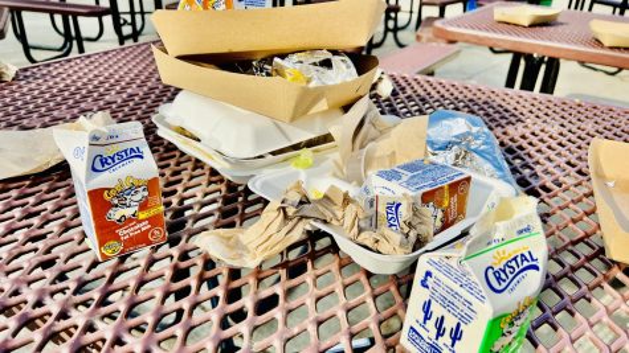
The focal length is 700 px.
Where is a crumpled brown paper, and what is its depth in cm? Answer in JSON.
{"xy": [297, 221], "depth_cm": 55.5}
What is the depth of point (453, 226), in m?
0.560
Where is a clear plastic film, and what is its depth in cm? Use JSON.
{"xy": [466, 144], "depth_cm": 69.5}
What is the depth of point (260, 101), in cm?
65.3
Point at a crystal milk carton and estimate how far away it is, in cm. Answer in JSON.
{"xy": [115, 187], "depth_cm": 54.6}
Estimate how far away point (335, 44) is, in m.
0.751
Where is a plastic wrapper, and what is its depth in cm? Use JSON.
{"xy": [301, 68], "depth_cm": 70.6}
